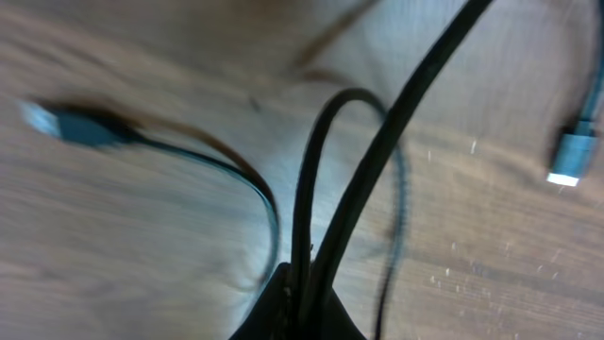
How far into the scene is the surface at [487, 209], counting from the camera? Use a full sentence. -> From the lens, the surface at [487, 209] is about 159 millimeters away.
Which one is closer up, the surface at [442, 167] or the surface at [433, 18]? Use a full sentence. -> Out of the surface at [442, 167] and the surface at [433, 18], closest to the camera is the surface at [433, 18].
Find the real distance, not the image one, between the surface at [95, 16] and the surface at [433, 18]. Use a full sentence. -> A string stretched from the surface at [95, 16] to the surface at [433, 18] would measure 126 millimeters.
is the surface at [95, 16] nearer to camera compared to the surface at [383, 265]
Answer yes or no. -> yes
